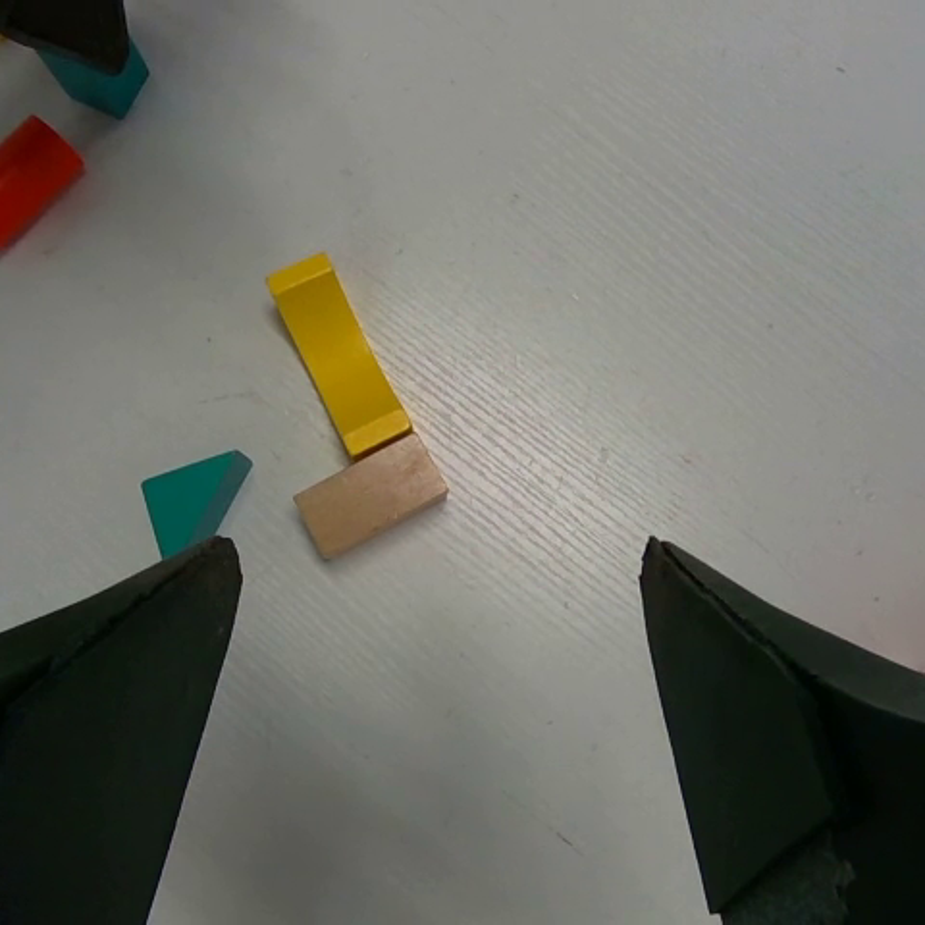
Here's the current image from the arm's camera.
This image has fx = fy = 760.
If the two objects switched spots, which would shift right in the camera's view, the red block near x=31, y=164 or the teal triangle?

the red block

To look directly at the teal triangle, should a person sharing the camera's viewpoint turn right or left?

left

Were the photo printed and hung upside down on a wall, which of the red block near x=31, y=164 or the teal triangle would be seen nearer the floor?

the red block

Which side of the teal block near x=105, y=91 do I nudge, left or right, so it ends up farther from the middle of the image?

right

